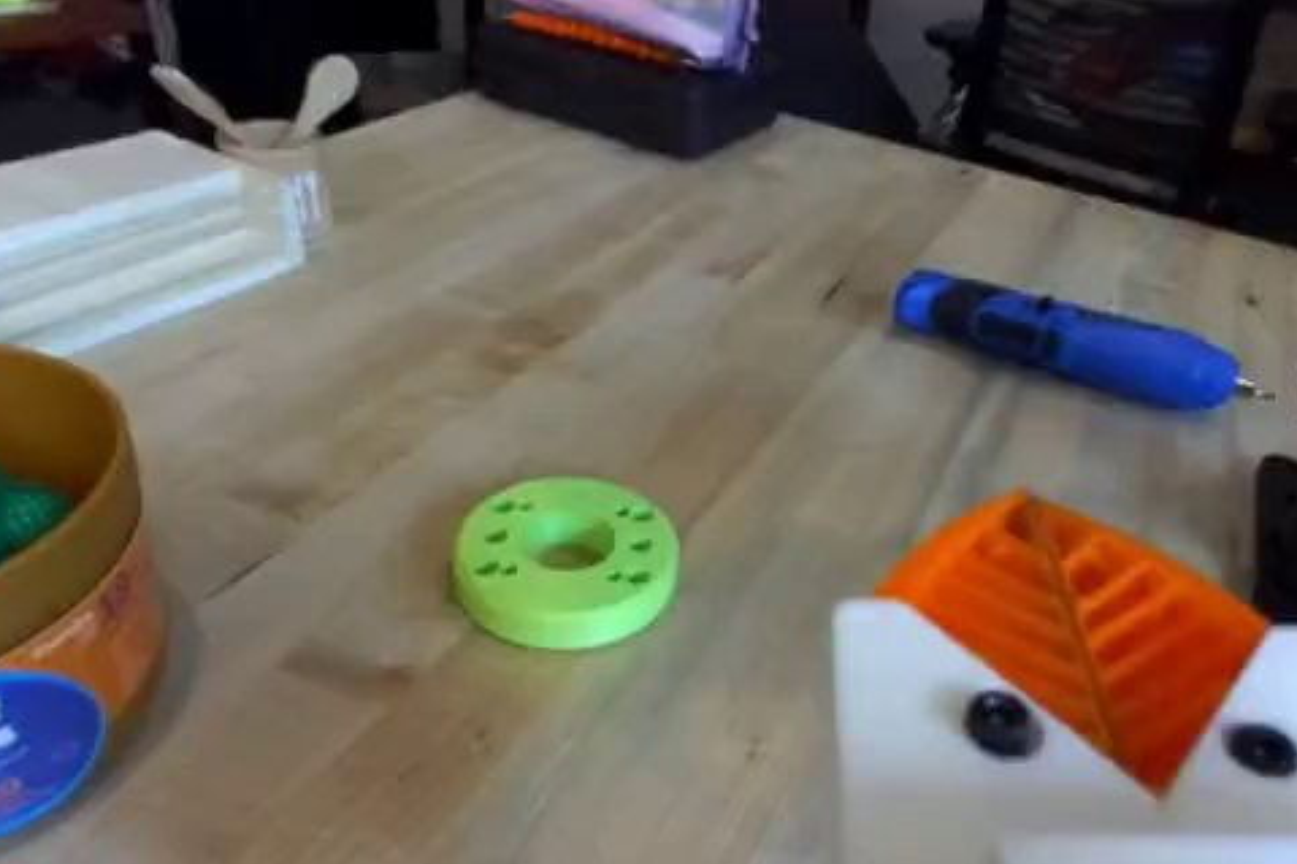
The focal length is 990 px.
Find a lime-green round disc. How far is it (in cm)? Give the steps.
Location: (567, 543)
Opposite edges: (453, 563), (678, 563)
Size in the image = 678 − 453 = 225 px
Real size ≈ 8.7 cm
Depth = focal length × real size / size in the image = 990 × 8.7 / 225 = 38.3 cm
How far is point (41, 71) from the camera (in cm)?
298.5
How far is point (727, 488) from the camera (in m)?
0.478
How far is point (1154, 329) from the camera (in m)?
0.588
